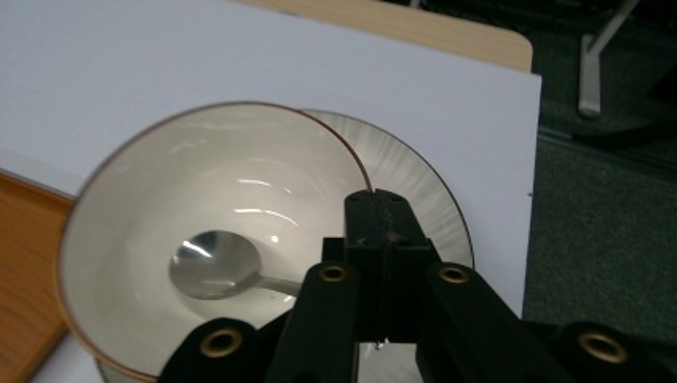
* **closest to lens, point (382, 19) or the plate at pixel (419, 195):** plate at pixel (419, 195)
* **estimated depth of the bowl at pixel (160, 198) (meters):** 0.16
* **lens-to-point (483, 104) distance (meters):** 0.27
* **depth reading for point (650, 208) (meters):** 1.01
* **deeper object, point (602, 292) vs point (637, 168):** point (637, 168)
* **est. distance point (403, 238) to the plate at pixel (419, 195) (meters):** 0.12
